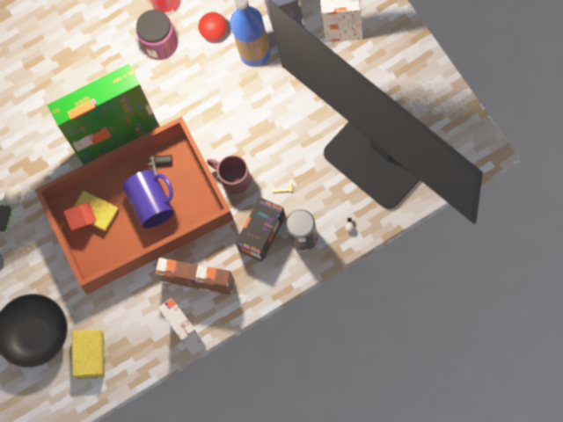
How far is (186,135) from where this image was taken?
3.598m

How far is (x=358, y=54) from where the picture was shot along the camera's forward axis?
142.63 inches

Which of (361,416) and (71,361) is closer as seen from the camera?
(71,361)

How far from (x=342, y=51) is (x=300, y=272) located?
0.552 metres

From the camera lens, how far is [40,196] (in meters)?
3.508

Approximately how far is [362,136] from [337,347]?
86.4 cm

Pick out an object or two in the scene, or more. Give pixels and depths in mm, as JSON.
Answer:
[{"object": "box", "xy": [182, 326], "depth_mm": 3293}, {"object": "sponge", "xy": [88, 353], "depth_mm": 3434}]

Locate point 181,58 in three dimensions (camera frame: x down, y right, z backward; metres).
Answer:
(-0.367, -0.240, -3.659)

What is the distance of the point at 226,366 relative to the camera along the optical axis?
4228 mm

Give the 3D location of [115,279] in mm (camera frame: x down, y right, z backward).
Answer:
(157, -382, -3509)

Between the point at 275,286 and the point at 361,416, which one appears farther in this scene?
the point at 361,416

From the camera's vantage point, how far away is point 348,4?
11.398 feet

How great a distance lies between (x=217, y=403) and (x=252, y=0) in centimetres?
116.6

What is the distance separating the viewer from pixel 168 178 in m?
3.571

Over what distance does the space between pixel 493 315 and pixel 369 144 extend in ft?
2.887

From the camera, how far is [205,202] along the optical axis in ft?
11.632

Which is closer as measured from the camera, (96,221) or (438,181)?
(438,181)

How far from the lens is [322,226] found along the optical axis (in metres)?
3.508
